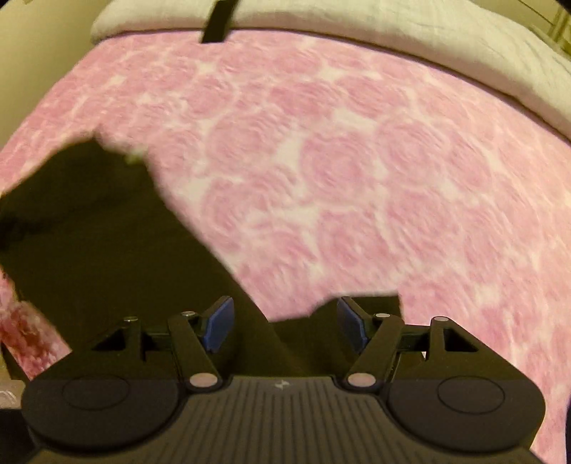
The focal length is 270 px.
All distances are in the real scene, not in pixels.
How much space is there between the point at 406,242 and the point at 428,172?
0.388ft

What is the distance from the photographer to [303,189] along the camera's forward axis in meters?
0.318

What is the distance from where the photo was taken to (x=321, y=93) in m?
0.385

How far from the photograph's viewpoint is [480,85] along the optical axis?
404mm

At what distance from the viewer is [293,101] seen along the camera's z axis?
38.0 centimetres

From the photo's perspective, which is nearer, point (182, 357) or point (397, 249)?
point (182, 357)

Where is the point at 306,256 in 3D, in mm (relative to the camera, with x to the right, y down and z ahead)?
(19, 10, 287)

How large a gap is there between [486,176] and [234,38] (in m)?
0.615

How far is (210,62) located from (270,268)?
46.6cm

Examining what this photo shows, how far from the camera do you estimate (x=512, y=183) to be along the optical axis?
0.315 metres

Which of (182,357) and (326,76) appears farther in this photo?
(326,76)

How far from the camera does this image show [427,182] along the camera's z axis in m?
0.316

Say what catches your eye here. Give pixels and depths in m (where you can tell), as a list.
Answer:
- garment (89,232)
- pale quilted cover (392,36): 0.424 m
- dark tag (217,21)

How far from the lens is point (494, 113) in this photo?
0.370 m

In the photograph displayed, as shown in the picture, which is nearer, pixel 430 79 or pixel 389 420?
pixel 389 420

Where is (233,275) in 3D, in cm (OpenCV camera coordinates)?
(-5.9, 3.0, 27.8)

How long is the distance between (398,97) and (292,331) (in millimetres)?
407

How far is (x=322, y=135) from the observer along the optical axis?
1.146 feet
